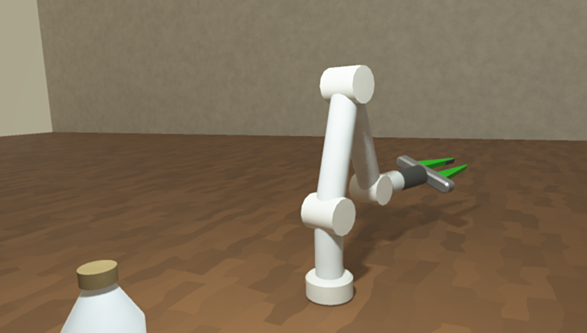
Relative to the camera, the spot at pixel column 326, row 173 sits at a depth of 60 cm.
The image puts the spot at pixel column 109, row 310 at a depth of 33 cm.
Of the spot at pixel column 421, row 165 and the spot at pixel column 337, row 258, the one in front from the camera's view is the spot at pixel column 337, row 258.
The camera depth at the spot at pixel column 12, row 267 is 79 cm.
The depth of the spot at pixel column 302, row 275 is 72 cm.
